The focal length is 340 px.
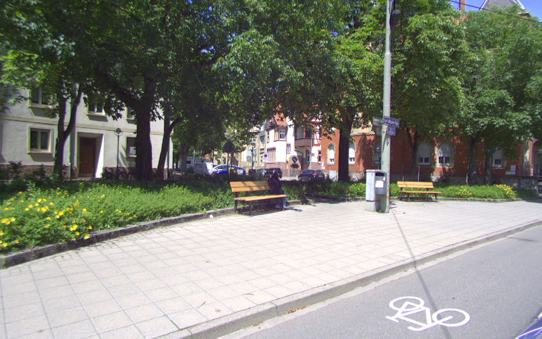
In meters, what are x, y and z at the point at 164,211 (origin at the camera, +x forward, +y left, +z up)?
(7.16, 2.31, -0.87)

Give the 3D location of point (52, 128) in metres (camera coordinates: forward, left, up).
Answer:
(23.05, 15.39, 2.79)

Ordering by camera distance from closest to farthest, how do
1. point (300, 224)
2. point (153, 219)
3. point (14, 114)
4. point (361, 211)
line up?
1. point (153, 219)
2. point (300, 224)
3. point (361, 211)
4. point (14, 114)

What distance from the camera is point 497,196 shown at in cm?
1715

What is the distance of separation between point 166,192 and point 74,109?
16.1 metres

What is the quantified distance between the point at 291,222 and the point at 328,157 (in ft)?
120

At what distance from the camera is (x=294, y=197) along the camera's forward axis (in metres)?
11.8

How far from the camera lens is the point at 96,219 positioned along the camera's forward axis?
233 inches

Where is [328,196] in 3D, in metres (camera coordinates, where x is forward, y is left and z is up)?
(14.37, -2.44, -1.09)

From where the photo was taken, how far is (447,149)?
36293mm

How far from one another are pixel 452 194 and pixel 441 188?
527 millimetres

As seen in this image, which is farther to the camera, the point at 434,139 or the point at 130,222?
the point at 434,139

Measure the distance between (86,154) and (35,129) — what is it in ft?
13.0

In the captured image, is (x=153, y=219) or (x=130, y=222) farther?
(x=153, y=219)

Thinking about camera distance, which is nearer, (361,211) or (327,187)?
(361,211)

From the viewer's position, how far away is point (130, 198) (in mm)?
6883

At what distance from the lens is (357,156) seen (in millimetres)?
37287

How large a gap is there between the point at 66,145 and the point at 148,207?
69.4 ft

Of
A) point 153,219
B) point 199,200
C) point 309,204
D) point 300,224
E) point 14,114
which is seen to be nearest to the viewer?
point 153,219

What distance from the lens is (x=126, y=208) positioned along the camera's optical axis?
20.9 ft

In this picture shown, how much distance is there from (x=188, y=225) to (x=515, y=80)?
78.6 ft

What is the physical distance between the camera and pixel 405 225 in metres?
8.69

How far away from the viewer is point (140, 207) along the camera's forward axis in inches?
258
